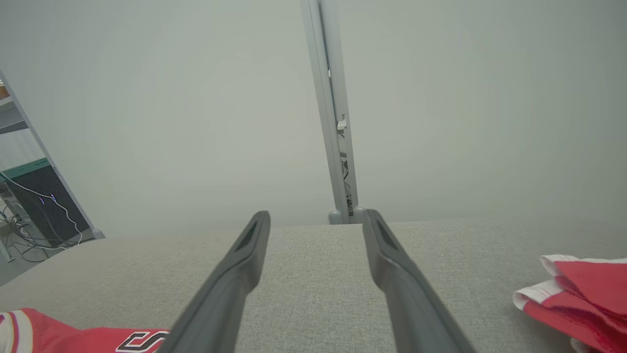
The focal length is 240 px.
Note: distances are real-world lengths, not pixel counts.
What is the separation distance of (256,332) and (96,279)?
333 mm

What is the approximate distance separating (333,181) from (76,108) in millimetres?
834

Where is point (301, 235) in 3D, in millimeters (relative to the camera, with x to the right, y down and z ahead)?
(-17, 67, 402)

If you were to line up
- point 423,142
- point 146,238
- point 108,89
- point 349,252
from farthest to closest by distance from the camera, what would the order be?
point 108,89 → point 423,142 → point 146,238 → point 349,252

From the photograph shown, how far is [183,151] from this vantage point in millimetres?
726

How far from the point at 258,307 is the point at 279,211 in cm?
49.3

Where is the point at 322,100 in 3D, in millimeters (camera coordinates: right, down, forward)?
(24, -232, 596)

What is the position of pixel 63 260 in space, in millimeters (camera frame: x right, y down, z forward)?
(-524, 140, 490)

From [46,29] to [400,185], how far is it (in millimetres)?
1098

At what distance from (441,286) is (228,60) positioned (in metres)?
0.65

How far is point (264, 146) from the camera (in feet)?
2.20

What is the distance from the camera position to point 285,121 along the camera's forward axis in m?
0.63

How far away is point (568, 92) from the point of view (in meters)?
0.48

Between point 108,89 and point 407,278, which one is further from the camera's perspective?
point 108,89

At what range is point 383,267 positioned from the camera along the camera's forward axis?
0.08m

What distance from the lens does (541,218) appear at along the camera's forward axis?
33.2 centimetres

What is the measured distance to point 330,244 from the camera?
355mm

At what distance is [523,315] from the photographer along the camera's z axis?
201mm

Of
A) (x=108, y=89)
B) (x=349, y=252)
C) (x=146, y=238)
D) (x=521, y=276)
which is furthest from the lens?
(x=108, y=89)

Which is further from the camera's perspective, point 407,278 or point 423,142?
point 423,142

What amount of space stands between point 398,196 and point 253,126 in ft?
1.44

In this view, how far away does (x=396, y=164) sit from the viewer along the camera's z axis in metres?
0.63

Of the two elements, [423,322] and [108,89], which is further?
[108,89]
